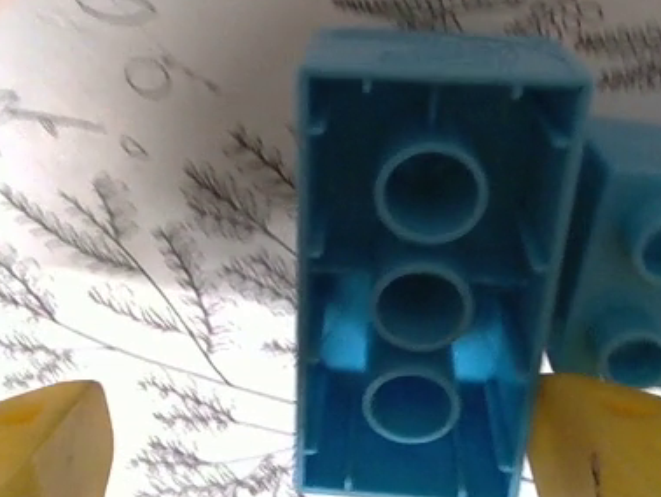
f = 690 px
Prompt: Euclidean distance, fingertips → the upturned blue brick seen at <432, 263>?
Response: approximately 2.7 cm

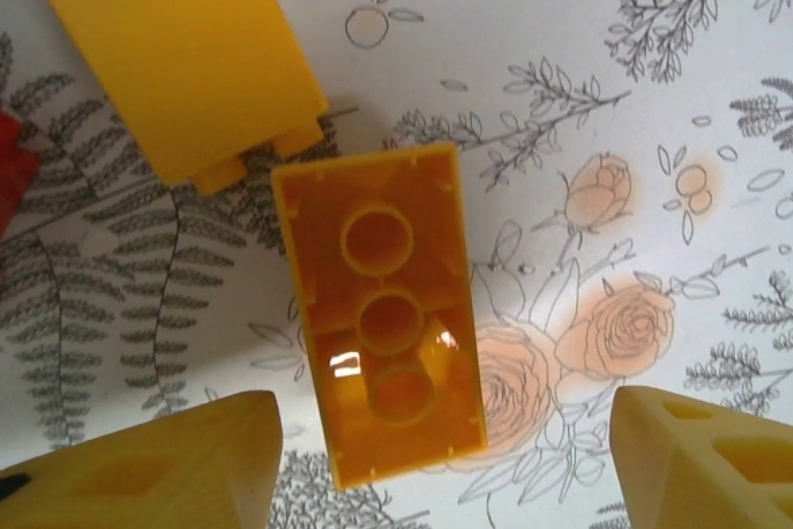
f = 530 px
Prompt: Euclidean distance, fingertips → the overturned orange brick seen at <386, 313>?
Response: approximately 2.1 cm

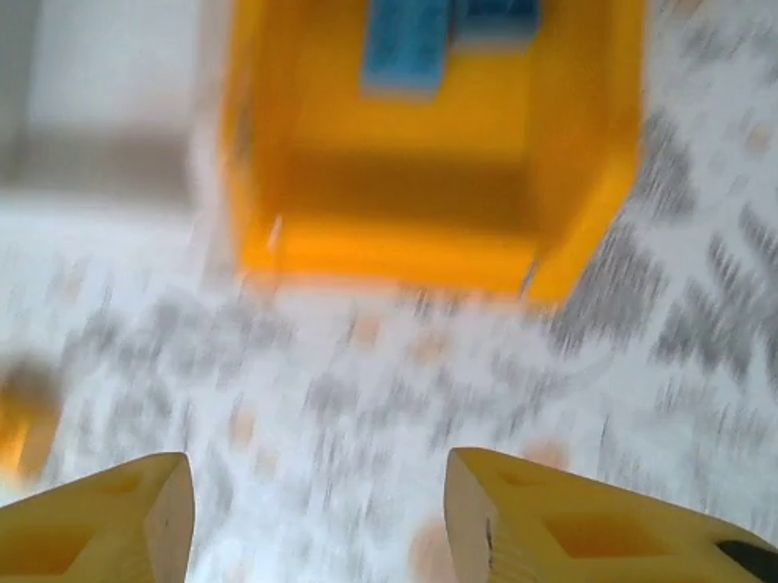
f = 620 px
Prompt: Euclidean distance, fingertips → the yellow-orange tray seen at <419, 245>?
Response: approximately 13.2 cm

